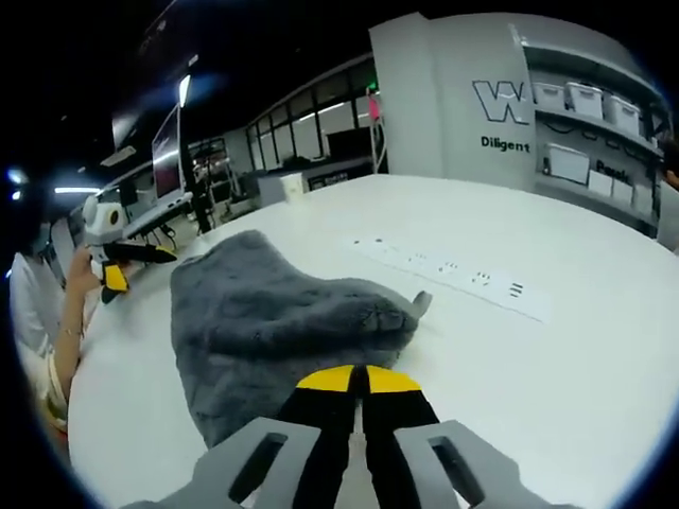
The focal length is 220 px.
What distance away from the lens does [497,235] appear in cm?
30.7

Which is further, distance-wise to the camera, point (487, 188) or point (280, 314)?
point (487, 188)

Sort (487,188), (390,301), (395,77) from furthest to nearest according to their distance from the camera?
(395,77) → (487,188) → (390,301)

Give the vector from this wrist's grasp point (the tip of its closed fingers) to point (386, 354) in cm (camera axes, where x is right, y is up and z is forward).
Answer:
(1.1, -0.2, 0.4)

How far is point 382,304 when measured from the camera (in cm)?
13.0

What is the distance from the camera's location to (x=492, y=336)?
0.502 ft

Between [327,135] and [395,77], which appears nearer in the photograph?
[395,77]

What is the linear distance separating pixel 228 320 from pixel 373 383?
0.127 m

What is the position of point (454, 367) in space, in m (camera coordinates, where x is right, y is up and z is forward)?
(0.075, -0.075, 0.139)

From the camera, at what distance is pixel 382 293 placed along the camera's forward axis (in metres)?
0.136

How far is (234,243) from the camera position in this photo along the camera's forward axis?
1.021ft

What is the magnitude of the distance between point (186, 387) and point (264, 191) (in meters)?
2.743

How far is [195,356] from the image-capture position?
0.138 metres

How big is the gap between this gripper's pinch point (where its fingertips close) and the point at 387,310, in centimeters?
3.0

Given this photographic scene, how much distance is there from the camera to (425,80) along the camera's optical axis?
1621 mm

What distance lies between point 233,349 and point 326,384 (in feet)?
0.294

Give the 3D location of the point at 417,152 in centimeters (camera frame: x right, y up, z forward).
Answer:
(71.0, 121.1, 213.2)

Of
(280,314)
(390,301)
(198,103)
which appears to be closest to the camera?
(390,301)

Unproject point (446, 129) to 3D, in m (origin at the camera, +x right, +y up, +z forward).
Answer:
(0.995, 1.417, 1.902)

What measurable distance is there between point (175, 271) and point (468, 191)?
0.729 meters

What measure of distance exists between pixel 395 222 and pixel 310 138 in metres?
4.458

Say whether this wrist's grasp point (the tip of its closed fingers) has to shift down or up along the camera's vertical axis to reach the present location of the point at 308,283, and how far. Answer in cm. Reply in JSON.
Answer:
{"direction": "up", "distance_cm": 3.8}

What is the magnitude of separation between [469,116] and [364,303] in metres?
2.507

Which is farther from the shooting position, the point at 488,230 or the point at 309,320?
the point at 488,230

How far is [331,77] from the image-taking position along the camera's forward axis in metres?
2.908

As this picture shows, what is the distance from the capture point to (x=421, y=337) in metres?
0.170

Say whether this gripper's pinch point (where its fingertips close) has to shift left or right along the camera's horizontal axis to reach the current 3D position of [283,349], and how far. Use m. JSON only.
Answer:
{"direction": "left", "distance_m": 0.055}
